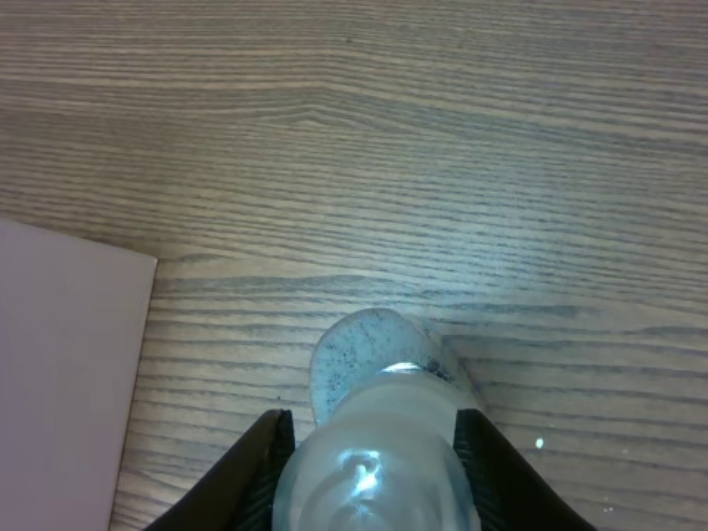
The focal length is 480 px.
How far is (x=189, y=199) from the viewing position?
0.275 meters

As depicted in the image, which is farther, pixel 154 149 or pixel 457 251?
pixel 154 149

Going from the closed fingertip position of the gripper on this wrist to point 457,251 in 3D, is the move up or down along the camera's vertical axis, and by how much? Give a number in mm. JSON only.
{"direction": "up", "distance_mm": 42}

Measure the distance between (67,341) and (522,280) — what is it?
0.703ft

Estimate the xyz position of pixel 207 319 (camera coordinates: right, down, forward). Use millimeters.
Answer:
(-80, 29, 263)

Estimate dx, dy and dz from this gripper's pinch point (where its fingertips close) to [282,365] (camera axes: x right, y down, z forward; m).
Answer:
(-0.040, 0.018, 0.157)

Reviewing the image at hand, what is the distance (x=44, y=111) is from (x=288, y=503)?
12.63 inches

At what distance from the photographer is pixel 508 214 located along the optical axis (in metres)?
0.241

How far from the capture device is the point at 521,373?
22.9 cm

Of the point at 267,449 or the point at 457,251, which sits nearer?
the point at 267,449

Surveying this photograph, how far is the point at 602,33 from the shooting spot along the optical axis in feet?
0.803

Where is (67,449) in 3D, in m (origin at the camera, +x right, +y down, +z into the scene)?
(-0.132, 0.085, 0.223)

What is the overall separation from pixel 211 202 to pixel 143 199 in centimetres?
4.3

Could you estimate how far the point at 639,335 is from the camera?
0.725 ft

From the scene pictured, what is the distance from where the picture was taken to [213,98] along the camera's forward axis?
0.282 m

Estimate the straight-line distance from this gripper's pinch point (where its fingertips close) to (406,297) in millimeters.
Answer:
152

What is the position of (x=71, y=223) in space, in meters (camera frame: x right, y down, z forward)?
(-0.168, -0.025, 0.288)

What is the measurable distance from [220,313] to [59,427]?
8.8 cm

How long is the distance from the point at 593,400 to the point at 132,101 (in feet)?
1.001

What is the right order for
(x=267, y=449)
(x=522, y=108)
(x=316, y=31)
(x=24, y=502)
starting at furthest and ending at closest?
(x=316, y=31), (x=522, y=108), (x=24, y=502), (x=267, y=449)

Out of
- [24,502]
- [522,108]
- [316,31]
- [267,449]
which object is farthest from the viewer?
[316,31]

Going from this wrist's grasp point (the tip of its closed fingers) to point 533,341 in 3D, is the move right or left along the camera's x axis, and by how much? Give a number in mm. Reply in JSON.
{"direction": "right", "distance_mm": 84}

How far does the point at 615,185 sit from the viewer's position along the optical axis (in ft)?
0.763

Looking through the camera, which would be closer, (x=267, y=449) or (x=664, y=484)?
(x=267, y=449)

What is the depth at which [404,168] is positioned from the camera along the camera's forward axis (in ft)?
0.833

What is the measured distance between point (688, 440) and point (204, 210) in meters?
0.268

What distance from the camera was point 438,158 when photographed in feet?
0.824
